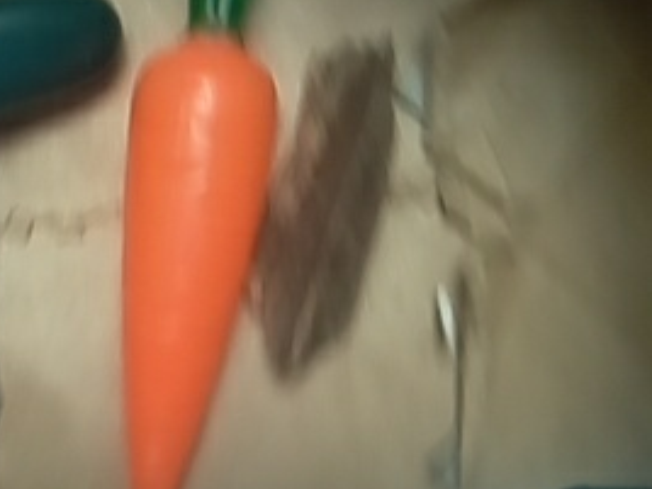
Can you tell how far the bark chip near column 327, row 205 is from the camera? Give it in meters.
Maybe 0.178m.
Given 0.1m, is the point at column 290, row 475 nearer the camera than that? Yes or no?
No
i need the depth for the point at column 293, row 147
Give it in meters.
The camera is 0.177m from the point at column 293, row 147.
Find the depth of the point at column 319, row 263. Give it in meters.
About 0.177m.
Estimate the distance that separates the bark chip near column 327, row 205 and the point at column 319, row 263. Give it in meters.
They're about 0.013m apart.
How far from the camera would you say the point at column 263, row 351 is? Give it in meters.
Close to 0.173m.
